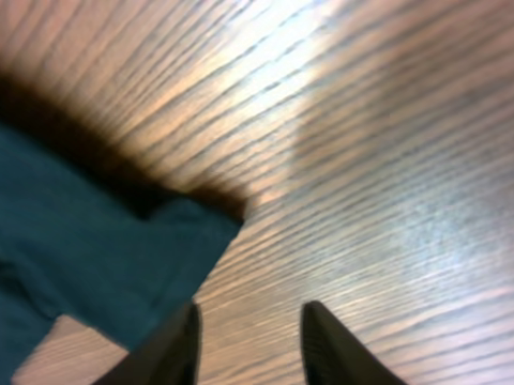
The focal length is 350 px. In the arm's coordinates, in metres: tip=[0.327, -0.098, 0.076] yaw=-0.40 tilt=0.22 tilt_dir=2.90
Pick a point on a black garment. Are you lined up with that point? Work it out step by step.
Black garment: at (34, 250)
Where the gripper would land: (288, 186)
Offset right in the image ≈ -0.161 m
Offset up in the image ≈ -0.063 m
Image right, in the arm's axes = (cos(yaw), sin(yaw)) = (cos(-0.40), sin(-0.40)) = (0.921, -0.389)
Image up, in the arm's axes = (-sin(yaw), cos(yaw)) = (0.389, 0.921)
Move = offset right × image right + offset up × image up = -0.161 × (0.921, -0.389) + (-0.063) × (0.389, 0.921) = (-0.173, 0.005) m
Target = tip + move = (0.327, -0.098) + (-0.173, 0.005) = (0.154, -0.093) m
Length of the move = √((-0.173)² + 0.005²) = 0.173 m
Lined up (within 0.02 m)? 0.173 ≥ 0.02, so no
